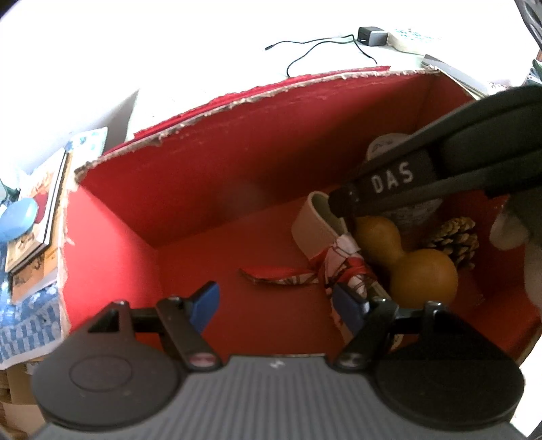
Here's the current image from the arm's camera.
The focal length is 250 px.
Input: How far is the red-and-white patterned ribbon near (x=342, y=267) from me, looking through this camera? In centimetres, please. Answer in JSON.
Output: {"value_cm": 16.9}
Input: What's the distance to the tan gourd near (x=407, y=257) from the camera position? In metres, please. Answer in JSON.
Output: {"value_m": 0.170}
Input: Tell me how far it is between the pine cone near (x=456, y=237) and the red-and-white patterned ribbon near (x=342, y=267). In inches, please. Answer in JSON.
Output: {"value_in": 4.0}
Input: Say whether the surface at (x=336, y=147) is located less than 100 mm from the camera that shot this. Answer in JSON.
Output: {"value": false}
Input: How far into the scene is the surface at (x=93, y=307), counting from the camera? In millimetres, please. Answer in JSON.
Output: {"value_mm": 104}
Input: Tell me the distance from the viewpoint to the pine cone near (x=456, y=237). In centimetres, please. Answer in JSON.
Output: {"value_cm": 16.7}
